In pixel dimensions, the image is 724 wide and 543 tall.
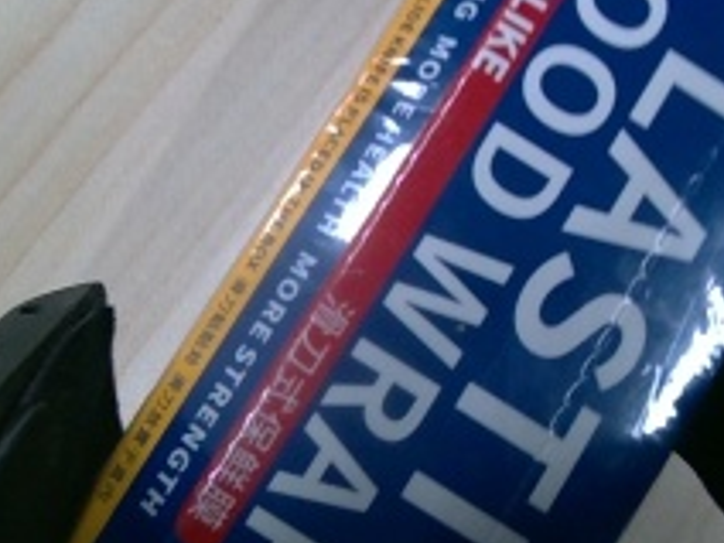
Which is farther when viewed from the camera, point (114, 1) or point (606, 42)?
point (114, 1)

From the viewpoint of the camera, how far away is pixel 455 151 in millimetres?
77

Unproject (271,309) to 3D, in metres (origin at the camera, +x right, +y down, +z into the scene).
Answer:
(-0.009, 0.004, 0.076)

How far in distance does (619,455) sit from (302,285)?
36 millimetres

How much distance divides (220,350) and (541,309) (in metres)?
0.033

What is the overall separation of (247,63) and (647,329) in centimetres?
9.3

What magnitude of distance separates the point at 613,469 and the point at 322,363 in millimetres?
31

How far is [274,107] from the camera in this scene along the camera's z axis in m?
0.138

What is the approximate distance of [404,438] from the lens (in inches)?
2.94

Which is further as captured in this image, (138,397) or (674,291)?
(138,397)

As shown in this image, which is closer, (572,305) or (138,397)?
(572,305)

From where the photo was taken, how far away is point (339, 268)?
7.6 cm

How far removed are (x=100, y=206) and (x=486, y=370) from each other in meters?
0.089

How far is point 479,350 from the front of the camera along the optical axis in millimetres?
76

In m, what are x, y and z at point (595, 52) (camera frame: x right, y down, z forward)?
(0.024, -0.023, 0.078)

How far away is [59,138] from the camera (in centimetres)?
13.8

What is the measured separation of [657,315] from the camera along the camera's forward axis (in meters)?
0.077

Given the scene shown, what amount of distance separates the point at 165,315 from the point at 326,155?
67 millimetres

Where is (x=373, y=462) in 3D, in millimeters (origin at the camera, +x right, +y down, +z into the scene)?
(1, 19, 75)

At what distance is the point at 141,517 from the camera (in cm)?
7.5

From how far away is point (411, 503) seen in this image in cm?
7.4
